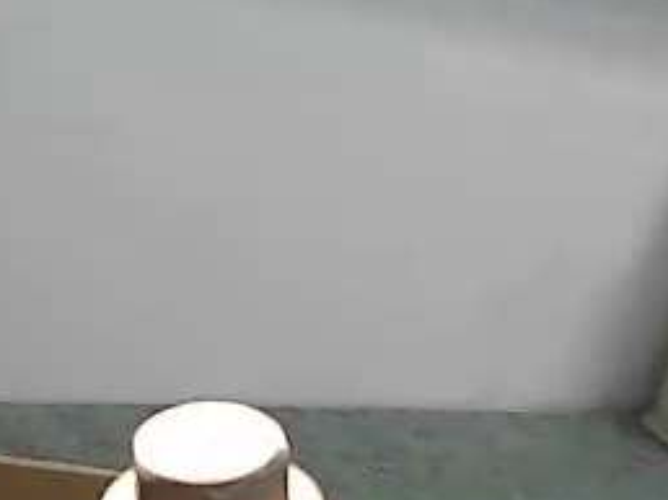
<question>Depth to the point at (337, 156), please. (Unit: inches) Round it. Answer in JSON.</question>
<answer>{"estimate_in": 22}</answer>
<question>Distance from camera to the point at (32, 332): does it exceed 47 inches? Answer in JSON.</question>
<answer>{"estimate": false}</answer>
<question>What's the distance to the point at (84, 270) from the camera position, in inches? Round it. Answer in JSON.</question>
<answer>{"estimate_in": 20}</answer>
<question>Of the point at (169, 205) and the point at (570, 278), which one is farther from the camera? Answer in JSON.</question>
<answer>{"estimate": "point at (570, 278)"}</answer>
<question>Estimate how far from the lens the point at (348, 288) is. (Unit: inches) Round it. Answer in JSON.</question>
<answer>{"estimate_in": 23}</answer>
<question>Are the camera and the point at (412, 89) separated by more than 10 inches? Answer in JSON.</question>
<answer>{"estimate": true}</answer>
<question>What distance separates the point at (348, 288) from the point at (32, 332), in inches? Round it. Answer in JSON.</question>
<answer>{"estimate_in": 6}</answer>
